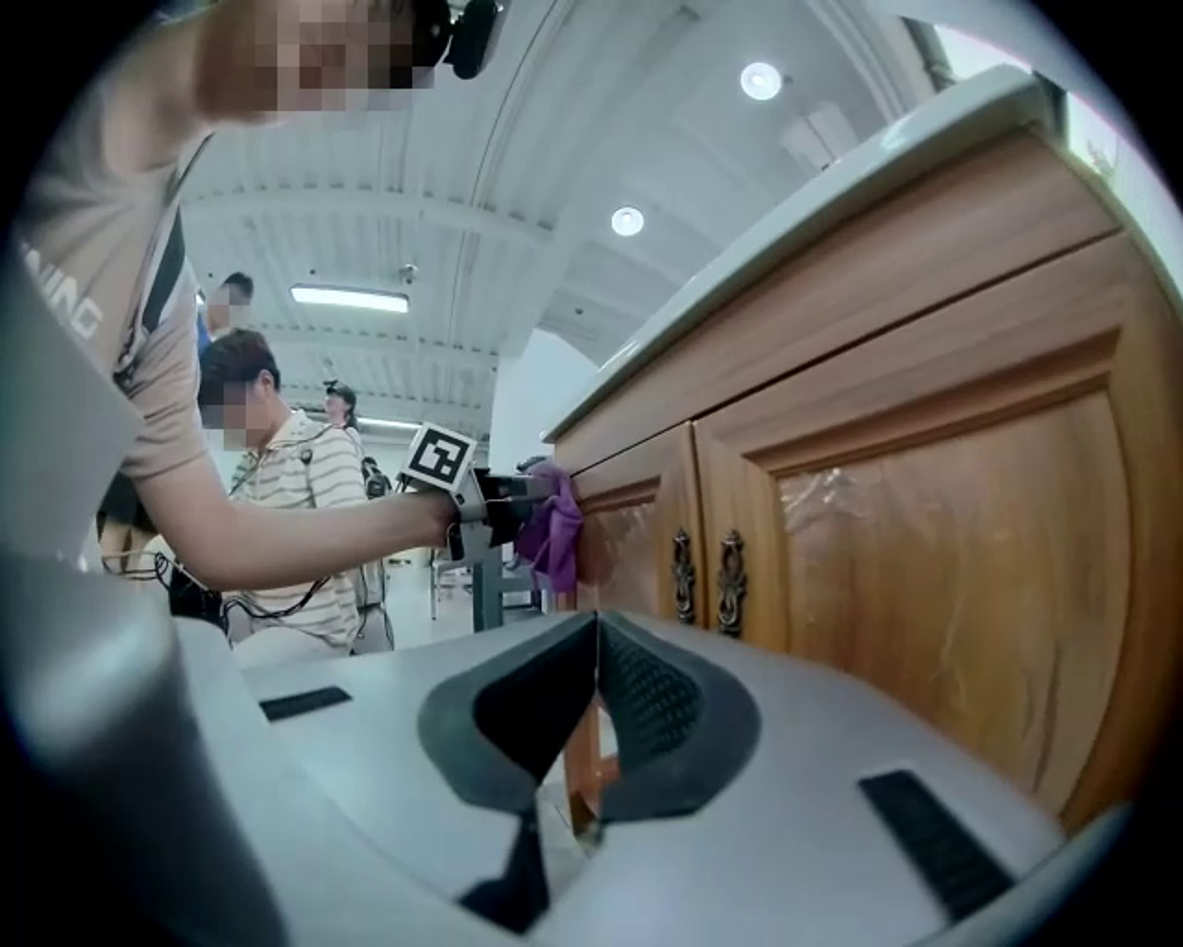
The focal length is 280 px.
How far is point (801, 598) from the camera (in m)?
0.123
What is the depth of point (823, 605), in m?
0.111
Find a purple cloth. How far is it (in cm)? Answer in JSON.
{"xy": [548, 537], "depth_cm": 37.0}
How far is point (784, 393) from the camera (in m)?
0.140
